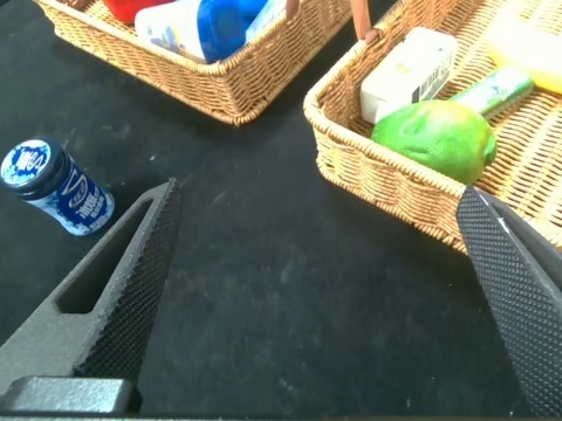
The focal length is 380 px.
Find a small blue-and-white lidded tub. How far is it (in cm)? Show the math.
Pixel: (54, 188)
Endpoints: (38, 207), (78, 166)
Size in the image = sqrt((78 - 38)**2 + (207 - 166)**2) = 57 px
Actual size ~ 4.4 cm
Depth = focal length * actual size / size in the image = 380 * 4.4 / 57 = 29.3 cm
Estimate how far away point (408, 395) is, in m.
0.226
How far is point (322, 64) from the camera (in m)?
0.388
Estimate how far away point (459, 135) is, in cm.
23.3
